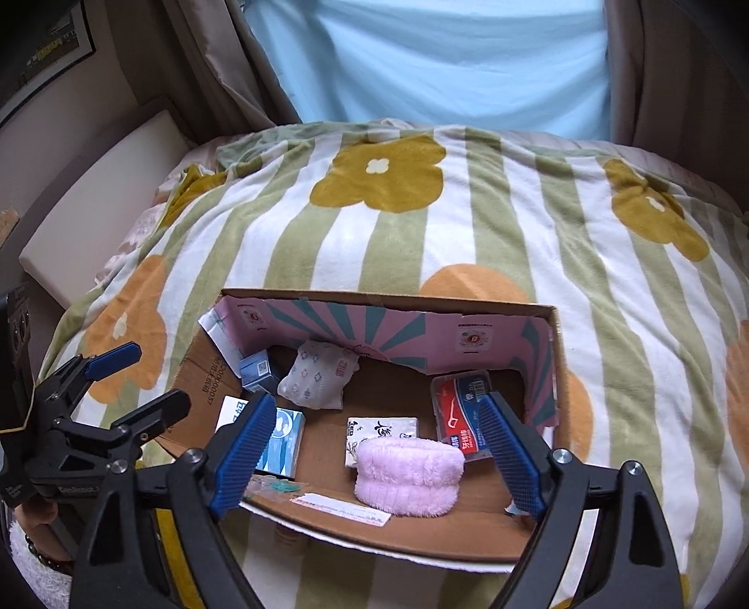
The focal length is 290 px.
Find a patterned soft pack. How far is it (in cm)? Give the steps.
Location: (318, 375)
Opposite edges: (305, 407), (332, 344)
Size in pixels = sqrt((332 - 305)^2 + (407 - 344)^2) = 69 px
Physical size: about 6.7 cm
Distance = focal length * physical size / size in pixels = 290 * 6.7 / 69 = 28.2 cm
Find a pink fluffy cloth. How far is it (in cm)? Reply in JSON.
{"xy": [407, 473], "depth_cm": 17.3}
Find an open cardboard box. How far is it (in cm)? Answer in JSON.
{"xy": [374, 529], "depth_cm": 13.4}
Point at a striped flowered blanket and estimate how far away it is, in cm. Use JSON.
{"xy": [468, 225], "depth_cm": 37.0}
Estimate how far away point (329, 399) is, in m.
0.268
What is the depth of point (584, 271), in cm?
30.8
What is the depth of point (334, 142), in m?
0.575
